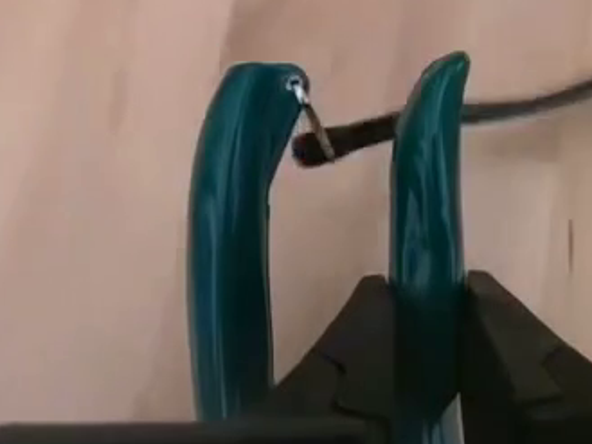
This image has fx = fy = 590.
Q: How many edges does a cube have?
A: Twelve edges
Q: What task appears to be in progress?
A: Grasping a hand tool
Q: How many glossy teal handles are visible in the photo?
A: Two
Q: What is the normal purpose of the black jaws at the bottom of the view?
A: They are normally used to grip and hold objects.
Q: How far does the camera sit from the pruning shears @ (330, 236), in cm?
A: roughly 14.4 cm
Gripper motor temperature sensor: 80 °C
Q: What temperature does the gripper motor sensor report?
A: 80 °C
